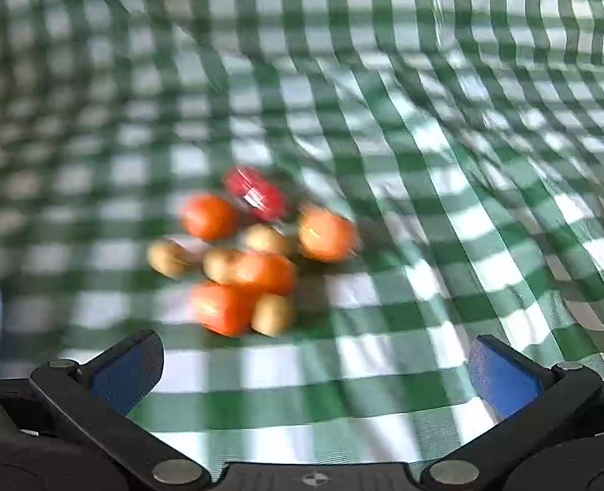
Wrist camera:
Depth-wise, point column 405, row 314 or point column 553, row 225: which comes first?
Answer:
Point column 405, row 314 is closest.
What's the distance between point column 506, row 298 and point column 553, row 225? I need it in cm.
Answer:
10.6 cm
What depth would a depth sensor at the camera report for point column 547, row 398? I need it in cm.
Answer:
The depth is 7.5 cm.
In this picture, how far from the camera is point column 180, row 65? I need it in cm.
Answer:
About 52.1 cm from the camera.
